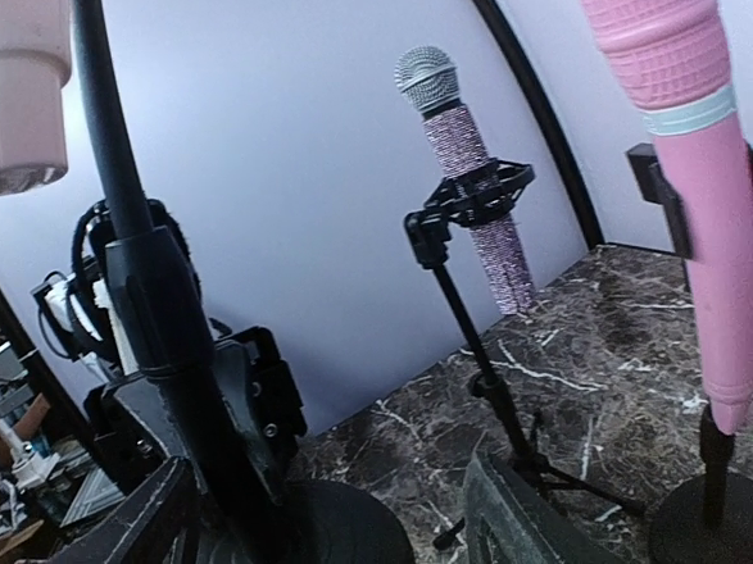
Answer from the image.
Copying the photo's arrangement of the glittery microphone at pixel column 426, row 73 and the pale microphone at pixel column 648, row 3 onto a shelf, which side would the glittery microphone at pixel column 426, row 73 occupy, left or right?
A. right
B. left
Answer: B. left
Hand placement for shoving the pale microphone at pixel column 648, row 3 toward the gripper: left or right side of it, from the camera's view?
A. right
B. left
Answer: A. right
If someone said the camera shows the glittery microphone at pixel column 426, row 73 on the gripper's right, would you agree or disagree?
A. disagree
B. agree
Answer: B. agree
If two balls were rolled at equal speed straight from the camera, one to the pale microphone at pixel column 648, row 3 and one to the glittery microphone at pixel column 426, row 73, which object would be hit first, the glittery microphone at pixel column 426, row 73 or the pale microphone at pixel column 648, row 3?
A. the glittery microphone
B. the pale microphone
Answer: B. the pale microphone
